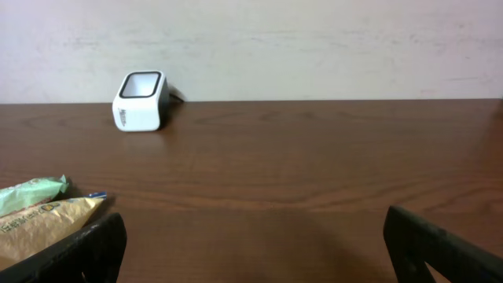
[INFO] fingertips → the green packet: 13.1 inches.
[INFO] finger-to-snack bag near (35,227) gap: 10.6 inches.
